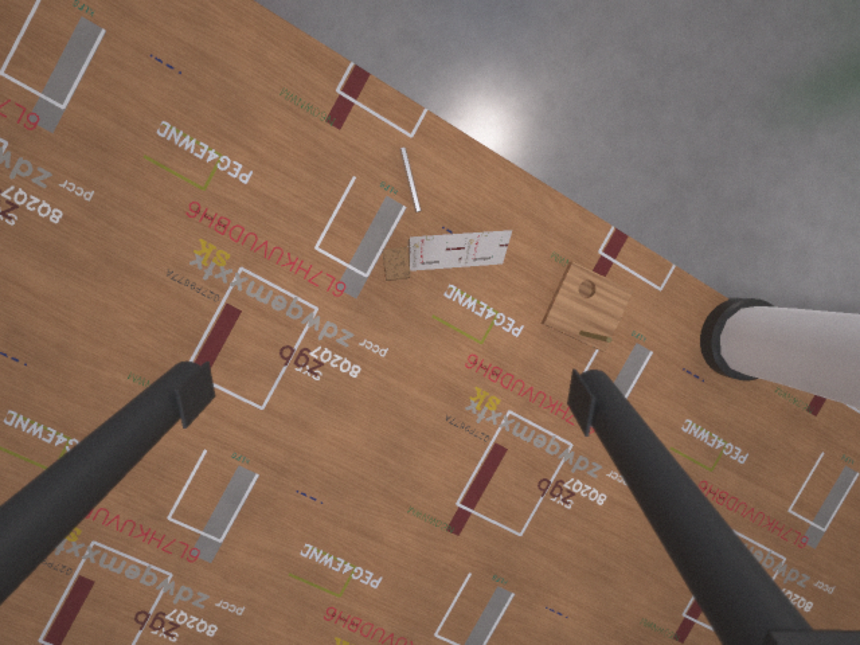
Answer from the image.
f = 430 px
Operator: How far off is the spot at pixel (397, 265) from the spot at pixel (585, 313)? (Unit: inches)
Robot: 8 inches
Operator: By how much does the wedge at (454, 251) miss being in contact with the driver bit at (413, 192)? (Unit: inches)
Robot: 1 inch
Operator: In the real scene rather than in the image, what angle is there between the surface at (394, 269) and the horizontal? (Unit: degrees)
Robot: 0 deg
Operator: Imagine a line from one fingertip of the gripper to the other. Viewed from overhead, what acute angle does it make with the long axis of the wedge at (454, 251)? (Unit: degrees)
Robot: 6 deg
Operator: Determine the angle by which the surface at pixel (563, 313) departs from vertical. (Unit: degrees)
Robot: 90 deg
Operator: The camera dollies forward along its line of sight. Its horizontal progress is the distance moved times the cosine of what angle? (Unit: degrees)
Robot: 82 deg
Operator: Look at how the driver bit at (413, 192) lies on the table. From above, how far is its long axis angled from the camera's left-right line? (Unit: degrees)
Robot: 76 deg
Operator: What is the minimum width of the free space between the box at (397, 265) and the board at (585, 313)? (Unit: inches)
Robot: 6 inches
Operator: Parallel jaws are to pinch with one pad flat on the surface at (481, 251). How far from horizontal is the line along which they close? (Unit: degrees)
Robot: 36 deg
